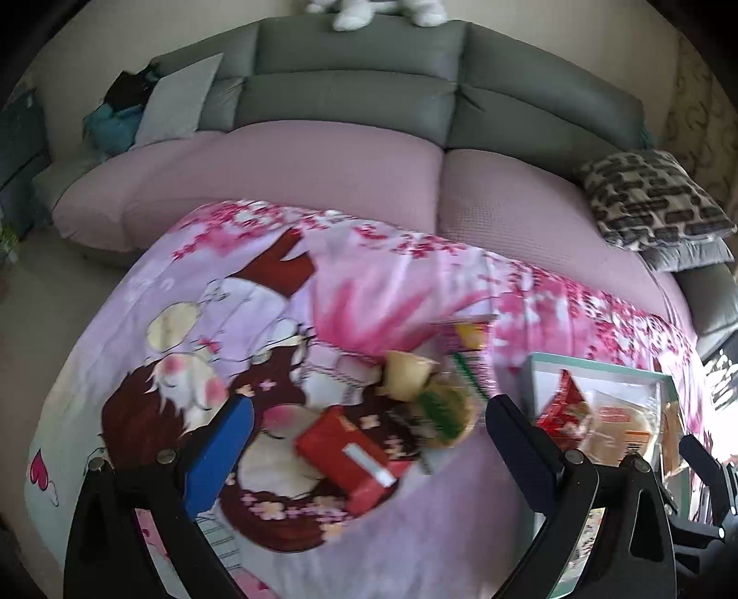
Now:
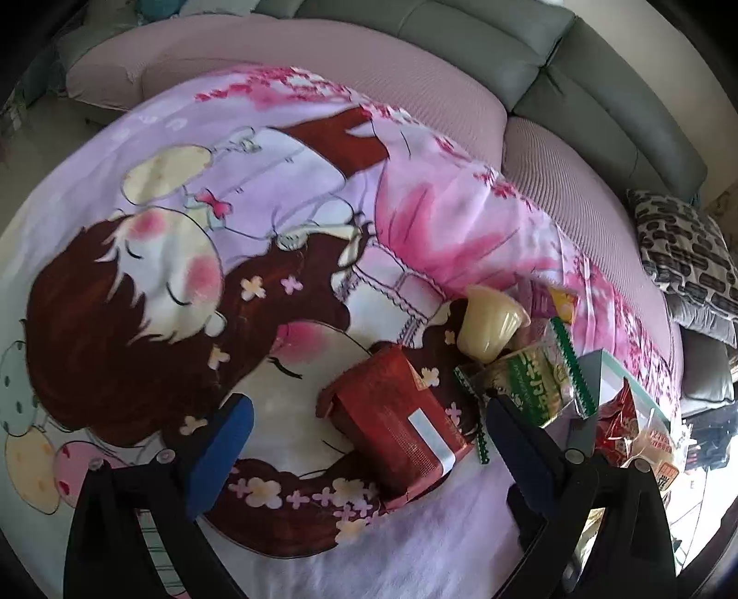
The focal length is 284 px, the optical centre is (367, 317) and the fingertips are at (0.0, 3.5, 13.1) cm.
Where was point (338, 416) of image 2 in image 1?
[305, 457]
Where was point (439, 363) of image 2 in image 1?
[380, 410]
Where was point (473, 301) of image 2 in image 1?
[386, 363]
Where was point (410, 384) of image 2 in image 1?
[341, 429]
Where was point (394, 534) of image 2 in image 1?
[366, 531]
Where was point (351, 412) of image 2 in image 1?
[308, 453]
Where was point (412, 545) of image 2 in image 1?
[382, 539]
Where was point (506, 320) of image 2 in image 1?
[414, 370]
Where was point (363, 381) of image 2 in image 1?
[313, 433]
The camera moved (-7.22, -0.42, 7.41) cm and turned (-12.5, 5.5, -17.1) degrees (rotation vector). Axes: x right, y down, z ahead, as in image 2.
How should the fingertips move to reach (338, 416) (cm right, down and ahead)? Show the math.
Same point in image 1: (305, 457)
Lens distortion: too large to triangulate
Depth by eye ≈ 12.1 cm
Right of the camera ≈ -1.3 cm
Down from the camera ≈ 4.5 cm
Offset = (right, down, depth) − fingertips = (-1.3, 4.5, 12.1) − (0.0, 3.5, 13.1) = (-1.3, 1.0, -1.0) cm
Would the fingertips close on that exact spot? yes
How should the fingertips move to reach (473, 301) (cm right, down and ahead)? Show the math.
Same point in image 1: (386, 363)
Lens distortion: small
With the camera's turn undone = (386, 363) rotated by (12.5, -5.5, 17.1) degrees = (354, 301)
Shift in x = 354 − 473 = -119 px
Pixels from centre = 354 − 367 = -13 px
Depth = (focal length × move right − pixels from centre × move ahead) / shift = (284 × (-7.22) − (-13) × 7.41) / (-119) = (-2050.48 − (-96.33)) / (-119) = -1954.15 / (-119) = 16.4 cm
Right of the camera ≈ 6.4 cm
Down from the camera ≈ -1.0 cm
Offset = (right, down, depth) − fingertips = (6.4, -1.0, 16.4) − (0.0, 3.5, 13.1) = (6.4, -4.5, 3.3) cm
Would the fingertips close on that exact spot? no
